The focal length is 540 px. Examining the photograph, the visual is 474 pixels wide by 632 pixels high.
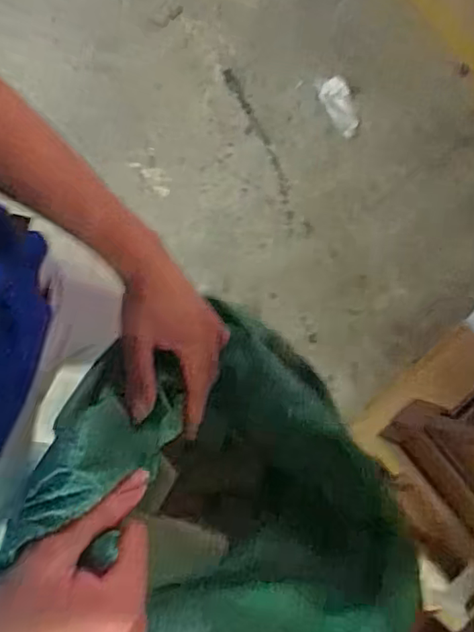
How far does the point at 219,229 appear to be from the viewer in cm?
161.4

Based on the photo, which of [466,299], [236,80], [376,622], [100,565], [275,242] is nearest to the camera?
[100,565]

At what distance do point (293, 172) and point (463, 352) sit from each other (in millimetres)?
723

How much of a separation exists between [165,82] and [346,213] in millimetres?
779

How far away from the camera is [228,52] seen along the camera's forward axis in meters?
1.826

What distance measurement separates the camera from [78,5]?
1.899 metres

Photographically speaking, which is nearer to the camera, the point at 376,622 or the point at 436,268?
the point at 376,622

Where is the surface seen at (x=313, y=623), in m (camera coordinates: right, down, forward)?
(0.076, 0.260, 0.550)

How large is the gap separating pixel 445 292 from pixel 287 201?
538 mm

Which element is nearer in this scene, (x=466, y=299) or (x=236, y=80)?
(x=466, y=299)

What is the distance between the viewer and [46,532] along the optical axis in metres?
0.367

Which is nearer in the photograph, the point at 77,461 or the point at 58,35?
the point at 77,461

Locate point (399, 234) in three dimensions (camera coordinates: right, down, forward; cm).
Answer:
(49.6, -25.8, 155.6)

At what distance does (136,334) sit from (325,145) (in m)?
1.317

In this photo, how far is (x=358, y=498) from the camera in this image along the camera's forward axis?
674 mm

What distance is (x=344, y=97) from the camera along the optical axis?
5.355 ft

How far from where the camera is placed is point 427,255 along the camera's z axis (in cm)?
151.7

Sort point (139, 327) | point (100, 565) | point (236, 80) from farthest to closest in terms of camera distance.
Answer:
point (236, 80)
point (139, 327)
point (100, 565)

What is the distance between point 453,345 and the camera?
1423 mm

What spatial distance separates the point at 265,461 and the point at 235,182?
1.117 metres

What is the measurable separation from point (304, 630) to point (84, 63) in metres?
1.806

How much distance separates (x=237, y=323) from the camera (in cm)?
62.7

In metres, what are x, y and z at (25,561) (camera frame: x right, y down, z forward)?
(-0.113, 0.128, 0.362)
